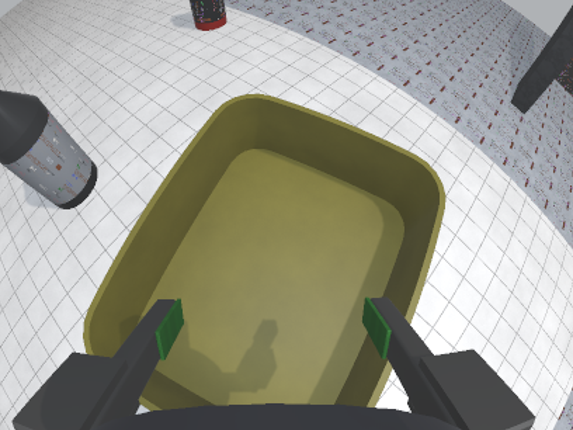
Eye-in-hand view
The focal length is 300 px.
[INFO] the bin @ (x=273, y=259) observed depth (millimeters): 263
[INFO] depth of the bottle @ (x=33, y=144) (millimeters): 193
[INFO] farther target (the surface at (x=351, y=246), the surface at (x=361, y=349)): surface at (x=351, y=246)
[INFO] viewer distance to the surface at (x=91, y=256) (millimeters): 261
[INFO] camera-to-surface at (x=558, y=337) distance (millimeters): 236
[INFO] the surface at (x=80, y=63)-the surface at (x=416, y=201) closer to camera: surface at (x=416, y=201)
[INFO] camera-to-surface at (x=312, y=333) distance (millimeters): 237
